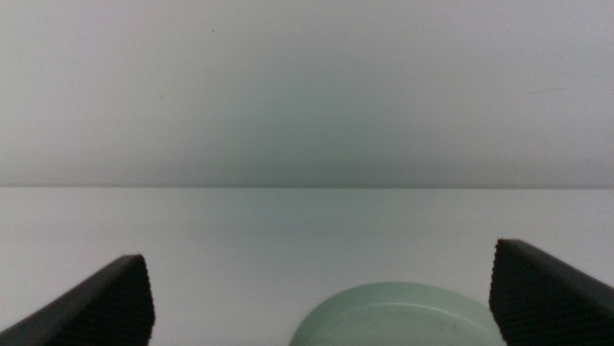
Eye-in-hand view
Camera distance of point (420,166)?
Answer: 64.4 centimeters.
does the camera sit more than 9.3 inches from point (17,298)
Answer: Yes.
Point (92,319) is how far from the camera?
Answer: 9.0 centimeters.
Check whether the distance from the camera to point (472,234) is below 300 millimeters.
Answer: No.
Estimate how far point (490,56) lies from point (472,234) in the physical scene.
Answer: 24.0 centimeters.
